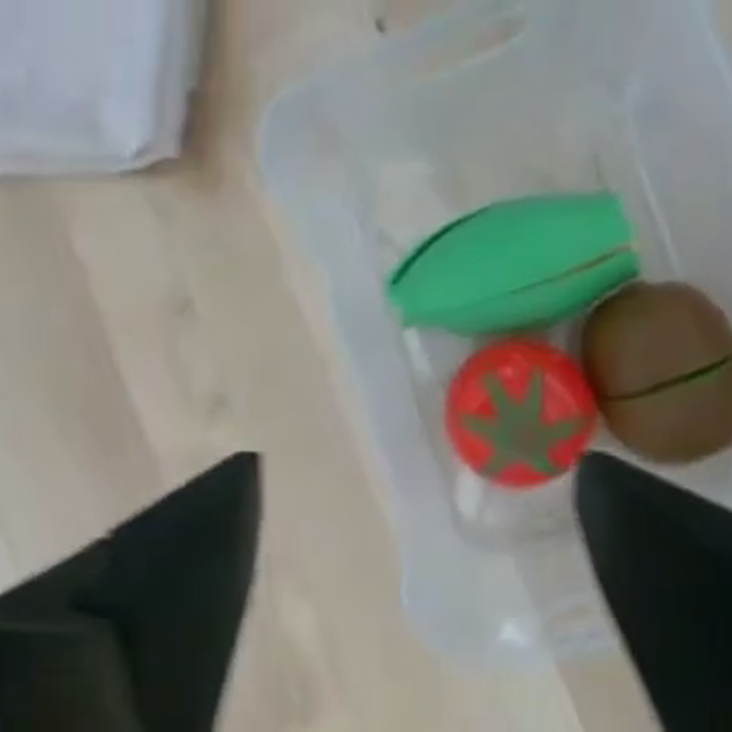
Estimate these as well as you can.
Question: For someone standing across from the camera and looking straight back at it, is the kiwi at (x=659, y=344) to the right or left of the small red tomato-like ball at (x=519, y=399)?
Answer: left

Question: If this photo were printed on thin paper and viewed through the back against a light, would the small red tomato-like ball at (x=519, y=399) appear to the right or left of the kiwi at (x=659, y=344)?
Answer: right

Question: Would the test x > width / 2 evaluate to true for the container at (x=533, y=94)?
Answer: yes

